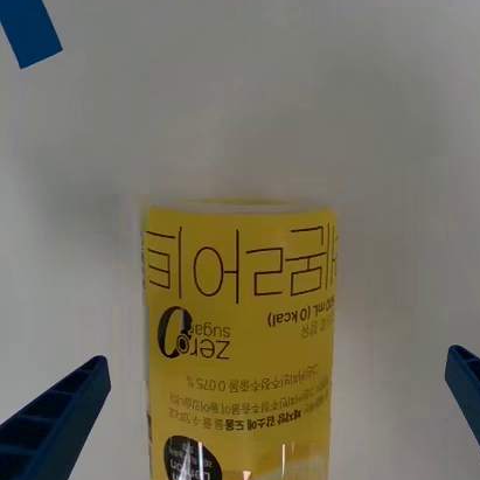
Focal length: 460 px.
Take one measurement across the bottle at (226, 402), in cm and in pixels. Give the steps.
Physical size ≈ 5.8 cm
Endpoints: (147, 402), (331, 402)
Size in the image = 331 − 147 = 184 px
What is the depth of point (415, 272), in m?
0.183
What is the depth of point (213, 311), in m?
0.124
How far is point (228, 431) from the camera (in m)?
0.129
